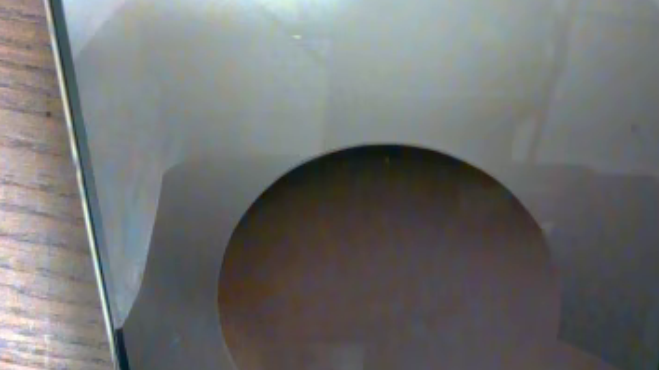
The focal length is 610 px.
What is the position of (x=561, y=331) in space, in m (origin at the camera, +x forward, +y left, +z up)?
(0.085, -0.034, -0.022)

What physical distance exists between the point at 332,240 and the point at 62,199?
1.55 inches

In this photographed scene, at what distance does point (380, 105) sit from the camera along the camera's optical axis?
0.080 meters

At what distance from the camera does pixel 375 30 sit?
77 mm

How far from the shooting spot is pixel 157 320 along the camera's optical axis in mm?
93

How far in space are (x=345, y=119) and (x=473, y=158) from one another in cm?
1.8

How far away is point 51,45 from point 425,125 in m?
0.051

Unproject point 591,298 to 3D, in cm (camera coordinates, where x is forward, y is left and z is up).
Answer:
(8.4, -3.8, -1.6)

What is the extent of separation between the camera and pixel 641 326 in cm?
8.4

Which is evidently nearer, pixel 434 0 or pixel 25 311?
pixel 434 0

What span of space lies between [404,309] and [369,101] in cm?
3.1

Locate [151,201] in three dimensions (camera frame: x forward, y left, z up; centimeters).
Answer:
(8.8, 2.5, -0.2)

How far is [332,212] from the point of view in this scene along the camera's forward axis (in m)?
0.085

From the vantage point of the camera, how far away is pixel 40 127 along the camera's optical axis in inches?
3.50

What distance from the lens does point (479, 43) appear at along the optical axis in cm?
7.6

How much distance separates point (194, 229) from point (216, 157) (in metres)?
0.011

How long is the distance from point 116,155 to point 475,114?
4.9 cm

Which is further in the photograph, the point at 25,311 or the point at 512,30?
the point at 25,311

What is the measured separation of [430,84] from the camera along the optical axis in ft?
0.256

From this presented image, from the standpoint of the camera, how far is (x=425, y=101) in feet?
0.258
